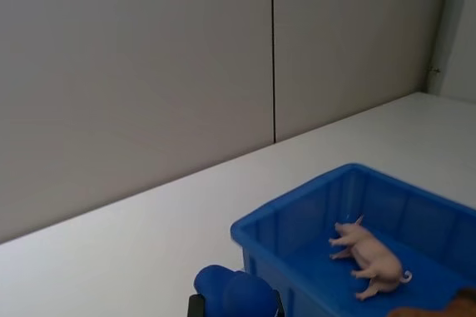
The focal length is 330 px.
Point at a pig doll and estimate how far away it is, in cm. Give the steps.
Location: (369, 259)
Endpoints: (343, 223), (386, 292)
Size in pixels = sqrt((386 - 343)**2 + (292 - 223)**2) = 81 px
Physical size ~ 8.0 cm
Depth = focal length * physical size / size in pixels = 330 * 8.0 / 81 = 32.6 cm
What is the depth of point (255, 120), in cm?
55.8
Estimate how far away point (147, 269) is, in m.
0.347
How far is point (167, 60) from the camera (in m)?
0.437
